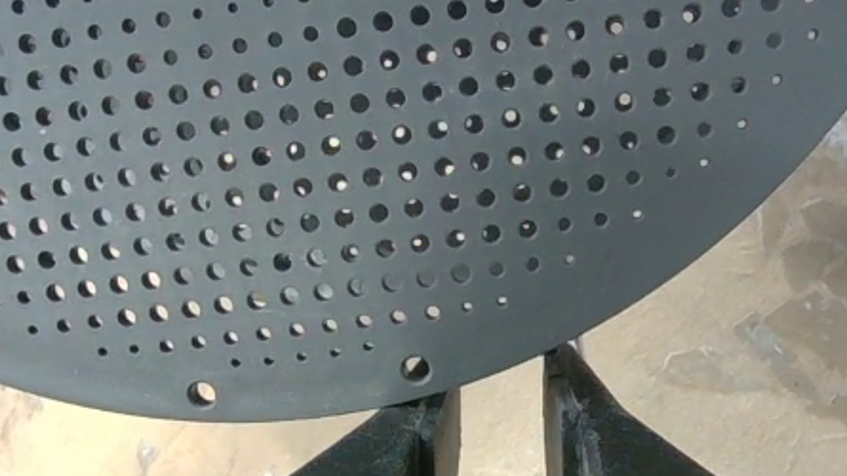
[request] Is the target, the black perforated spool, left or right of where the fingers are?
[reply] left
